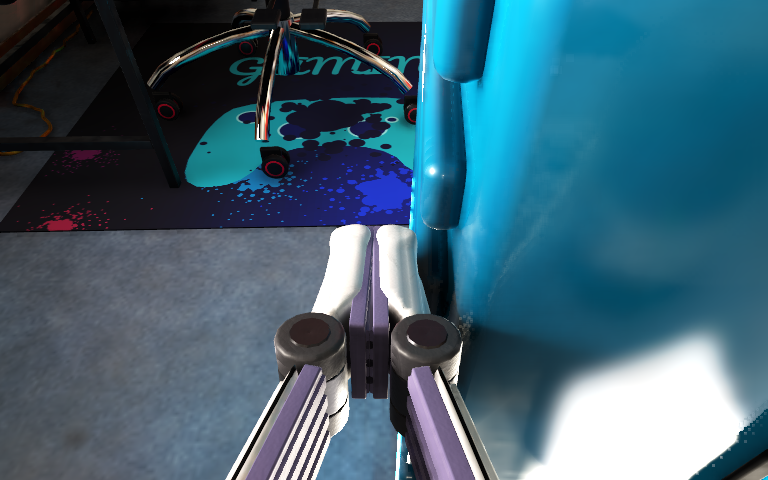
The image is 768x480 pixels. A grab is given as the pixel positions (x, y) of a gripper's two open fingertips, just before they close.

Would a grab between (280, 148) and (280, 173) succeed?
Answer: Yes

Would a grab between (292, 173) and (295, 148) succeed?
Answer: No

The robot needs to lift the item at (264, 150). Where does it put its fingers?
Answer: [[255, 159], [294, 160]]

